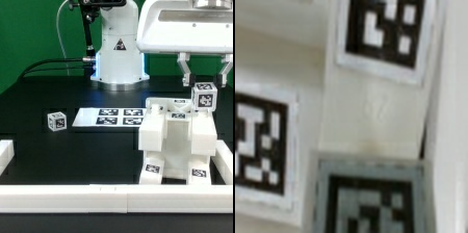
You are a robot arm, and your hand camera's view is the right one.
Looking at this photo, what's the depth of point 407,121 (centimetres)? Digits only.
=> 11.2
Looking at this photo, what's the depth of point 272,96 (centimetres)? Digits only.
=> 11.3
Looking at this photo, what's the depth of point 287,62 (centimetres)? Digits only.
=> 11.3
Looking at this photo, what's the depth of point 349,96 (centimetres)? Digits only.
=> 11.1
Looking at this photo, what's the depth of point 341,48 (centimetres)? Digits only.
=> 10.6
